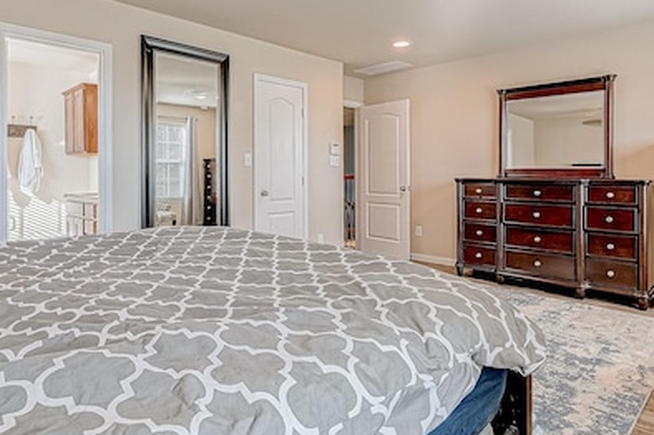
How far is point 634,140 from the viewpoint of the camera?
4120mm

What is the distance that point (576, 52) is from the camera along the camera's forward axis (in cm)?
428

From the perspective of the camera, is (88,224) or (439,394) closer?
(439,394)

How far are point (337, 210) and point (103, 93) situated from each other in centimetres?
297

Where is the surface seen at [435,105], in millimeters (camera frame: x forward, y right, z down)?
(5276, 1301, -1390)

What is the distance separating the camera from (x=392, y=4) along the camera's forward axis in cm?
321

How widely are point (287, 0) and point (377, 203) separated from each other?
3283 millimetres

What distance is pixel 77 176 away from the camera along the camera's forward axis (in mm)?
4886

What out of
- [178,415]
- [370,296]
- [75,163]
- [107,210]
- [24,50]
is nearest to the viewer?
[178,415]

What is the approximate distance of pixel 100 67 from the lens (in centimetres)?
301

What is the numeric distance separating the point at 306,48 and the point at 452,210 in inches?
99.4

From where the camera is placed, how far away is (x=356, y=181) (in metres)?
6.11

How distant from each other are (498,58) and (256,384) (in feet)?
16.1

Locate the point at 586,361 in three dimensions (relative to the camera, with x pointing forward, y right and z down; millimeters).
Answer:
(2806, 1500, 813)

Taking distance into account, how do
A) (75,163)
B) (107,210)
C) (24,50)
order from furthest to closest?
(75,163), (24,50), (107,210)

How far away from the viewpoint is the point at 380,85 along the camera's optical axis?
579 centimetres

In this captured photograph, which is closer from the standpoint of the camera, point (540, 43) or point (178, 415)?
point (178, 415)

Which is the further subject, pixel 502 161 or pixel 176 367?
pixel 502 161

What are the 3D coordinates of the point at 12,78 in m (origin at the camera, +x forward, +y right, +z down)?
(4.78, -3.83, -1.68)

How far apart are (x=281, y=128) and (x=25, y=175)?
3193mm

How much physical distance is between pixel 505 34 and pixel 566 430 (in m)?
3.37

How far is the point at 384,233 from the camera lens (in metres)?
5.84

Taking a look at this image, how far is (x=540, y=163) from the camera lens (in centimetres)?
458
